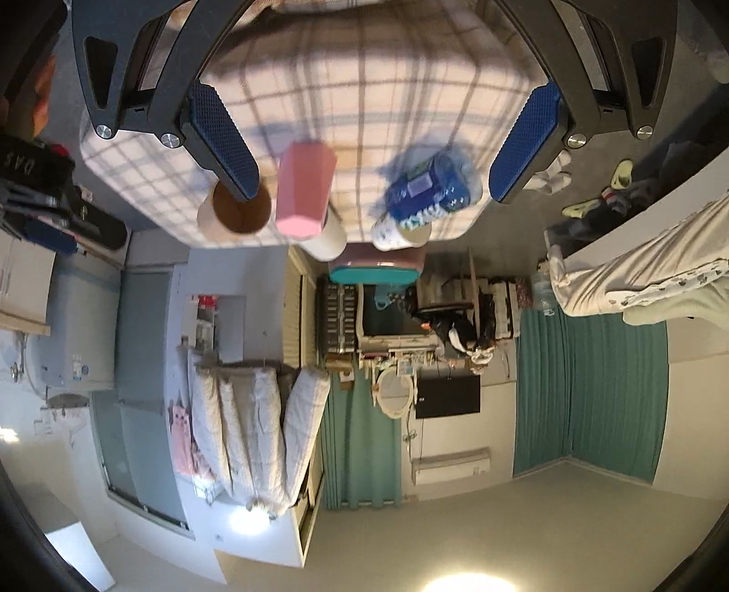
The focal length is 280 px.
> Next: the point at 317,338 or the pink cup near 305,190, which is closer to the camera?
The pink cup near 305,190.
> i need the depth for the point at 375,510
2.30 m.
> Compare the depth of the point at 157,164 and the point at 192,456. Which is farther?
The point at 192,456.
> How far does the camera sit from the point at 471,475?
2.56 m.
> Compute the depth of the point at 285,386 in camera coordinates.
1.10 m.
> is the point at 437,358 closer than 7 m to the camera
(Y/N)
Y.
